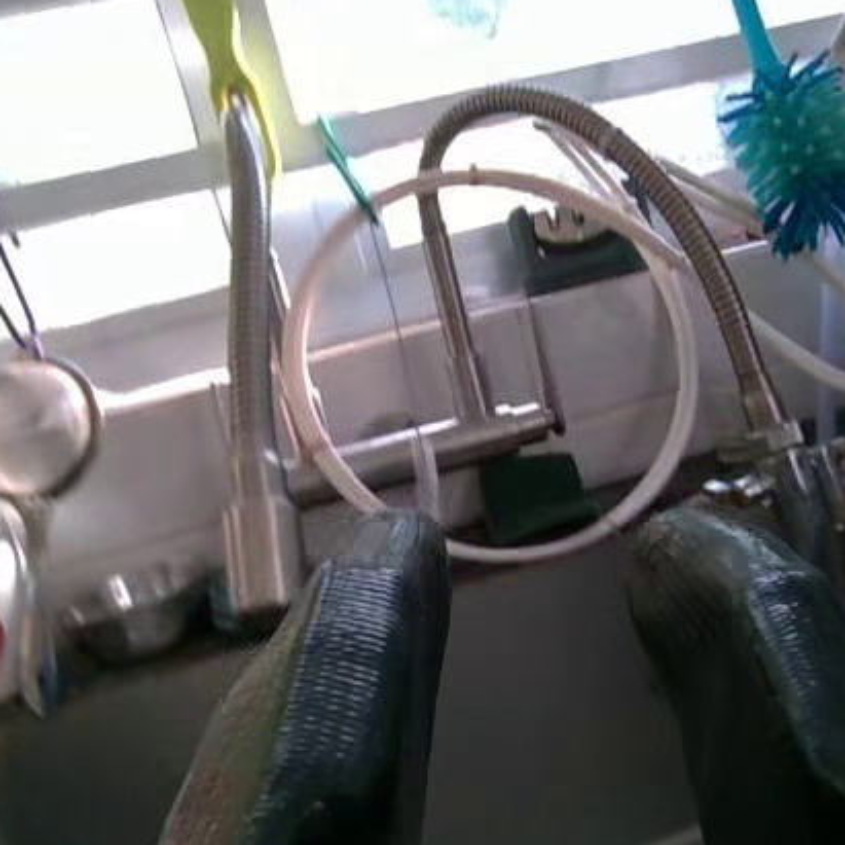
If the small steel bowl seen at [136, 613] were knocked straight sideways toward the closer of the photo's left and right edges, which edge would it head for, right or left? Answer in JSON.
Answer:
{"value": "left"}
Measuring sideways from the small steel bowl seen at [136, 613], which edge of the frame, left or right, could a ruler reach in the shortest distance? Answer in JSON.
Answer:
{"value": "left"}
